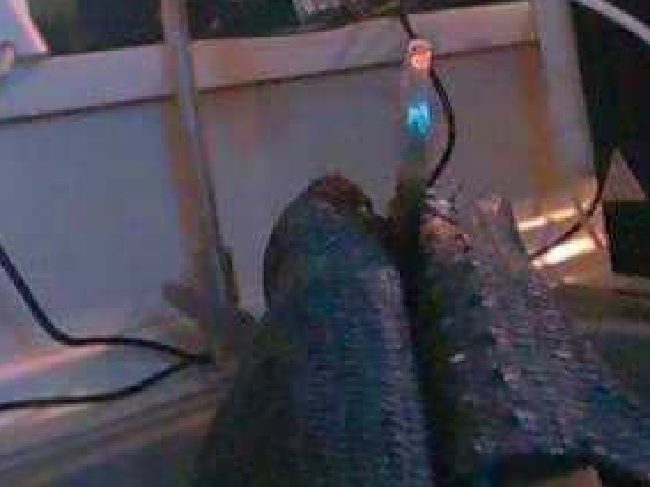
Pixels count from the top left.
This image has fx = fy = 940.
Operator: Report the point-to-point distance between the point near [416, 102] and the point near [178, 24]. In inches, please. Number only.
Robot: 20.5
Operator: How far is the surface at [265, 430] away from the surface at [132, 148] in inches? Number only.
Robot: 23.2
Operator: How far does the camera sit from the point near [178, 24] in inches? Number only.
Robot: 23.4
Operator: Estimate the distance that separates the surface at [14, 446] and the surface at [375, 389]. In inches, please. Number only.
Robot: 21.1
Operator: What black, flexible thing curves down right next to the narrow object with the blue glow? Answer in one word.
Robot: Cable
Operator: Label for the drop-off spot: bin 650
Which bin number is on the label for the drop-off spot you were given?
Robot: Bin 650
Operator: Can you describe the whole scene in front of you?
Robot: Two large, dark, rough-textured shapes, probably my gripper's fingers, fill the lower part of a dim, blurry view. Past their tips is an upright, narrow, see-through object with a bright blue glow. Behind that are a pale panel with a raised edge, a thin upright pole on the left and some black cords.
